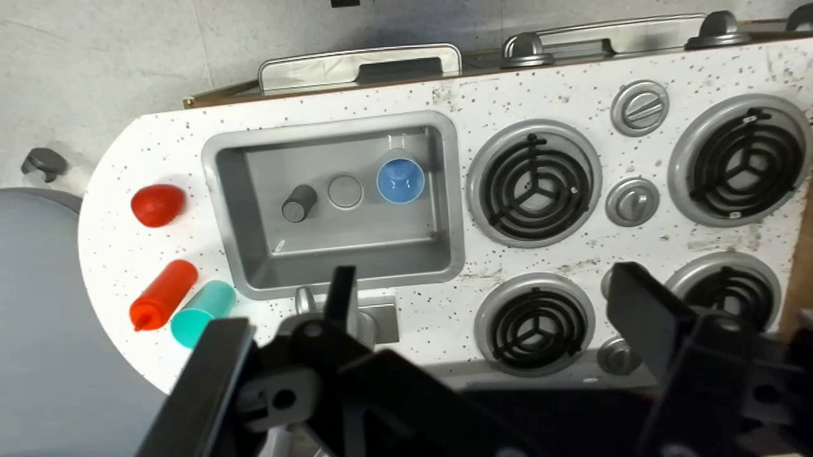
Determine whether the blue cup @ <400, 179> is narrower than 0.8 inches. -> no
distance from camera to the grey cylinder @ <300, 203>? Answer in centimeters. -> roughly 48 centimeters
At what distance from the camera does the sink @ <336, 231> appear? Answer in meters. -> roughly 0.55 meters
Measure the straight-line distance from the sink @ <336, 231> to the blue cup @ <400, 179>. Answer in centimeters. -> roughly 13 centimeters
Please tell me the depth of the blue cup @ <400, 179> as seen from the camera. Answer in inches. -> roughly 18 inches
